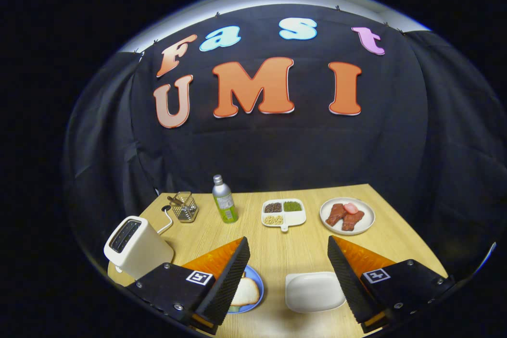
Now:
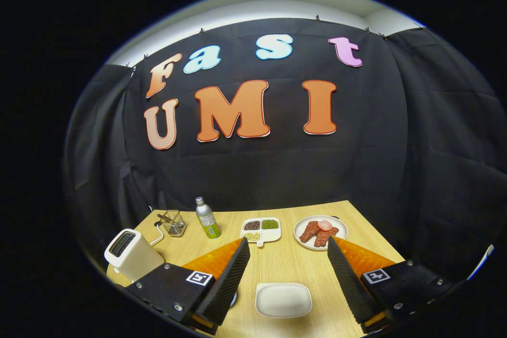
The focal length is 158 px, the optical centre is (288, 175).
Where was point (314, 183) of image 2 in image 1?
[336, 165]
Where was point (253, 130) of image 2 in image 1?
[276, 105]
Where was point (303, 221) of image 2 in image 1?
[327, 204]
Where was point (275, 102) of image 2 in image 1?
[300, 80]
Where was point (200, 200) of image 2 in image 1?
[219, 179]
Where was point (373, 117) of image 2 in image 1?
[396, 102]
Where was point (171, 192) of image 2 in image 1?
[181, 174]
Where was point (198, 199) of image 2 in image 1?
[216, 177]
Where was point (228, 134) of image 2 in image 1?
[248, 110]
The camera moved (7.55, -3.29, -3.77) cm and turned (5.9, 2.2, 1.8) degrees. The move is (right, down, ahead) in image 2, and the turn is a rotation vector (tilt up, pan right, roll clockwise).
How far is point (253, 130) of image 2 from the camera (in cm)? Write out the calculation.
Same point in image 1: (276, 105)
Lens distortion: too large to triangulate
Depth ≈ 68.0 cm
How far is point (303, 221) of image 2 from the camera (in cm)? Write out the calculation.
Same point in image 1: (327, 204)
Lens distortion: too large to triangulate
Depth ≈ 61.4 cm
